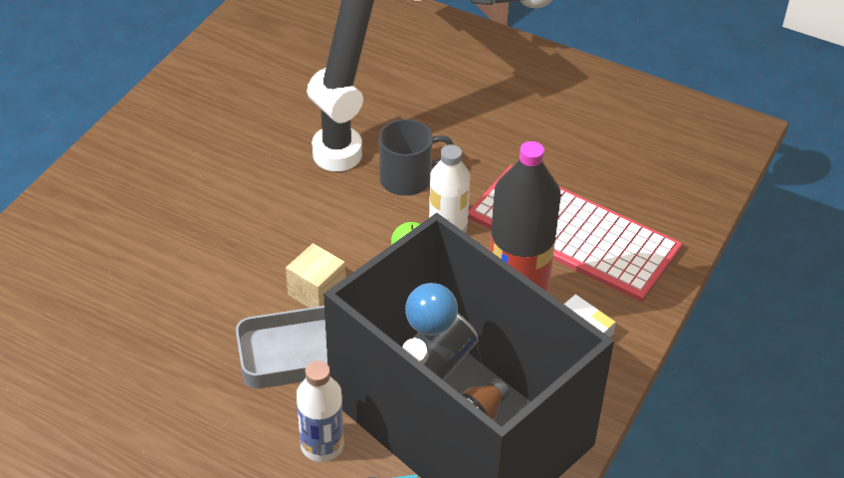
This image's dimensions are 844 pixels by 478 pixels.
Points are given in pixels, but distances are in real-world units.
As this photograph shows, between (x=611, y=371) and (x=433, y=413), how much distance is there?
35.1cm

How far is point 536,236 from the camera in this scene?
1801 millimetres

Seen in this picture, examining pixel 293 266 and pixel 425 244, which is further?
pixel 293 266

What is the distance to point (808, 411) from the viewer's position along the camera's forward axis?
8.613ft

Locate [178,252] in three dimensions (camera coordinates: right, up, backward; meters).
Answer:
(-0.362, -0.020, -2.033)

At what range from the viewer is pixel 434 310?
171.0 centimetres

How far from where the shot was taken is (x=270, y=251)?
2.038m

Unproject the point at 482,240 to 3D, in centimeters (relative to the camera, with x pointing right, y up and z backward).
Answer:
(9.1, -0.2, -206.0)

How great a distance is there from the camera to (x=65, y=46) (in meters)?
3.339

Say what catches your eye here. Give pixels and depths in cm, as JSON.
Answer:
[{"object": "tray", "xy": [281, 346], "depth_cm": 191.2}]

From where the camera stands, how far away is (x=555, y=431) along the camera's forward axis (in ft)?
5.486

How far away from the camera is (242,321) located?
1.907 meters

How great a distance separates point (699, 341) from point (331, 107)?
105.5 centimetres

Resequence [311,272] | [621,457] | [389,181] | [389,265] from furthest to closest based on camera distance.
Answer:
[621,457] > [389,181] > [311,272] > [389,265]

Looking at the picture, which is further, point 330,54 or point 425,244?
point 330,54

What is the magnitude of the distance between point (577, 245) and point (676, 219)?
17.5 centimetres

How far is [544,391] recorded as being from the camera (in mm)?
1596

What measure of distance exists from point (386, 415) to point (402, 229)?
347 mm
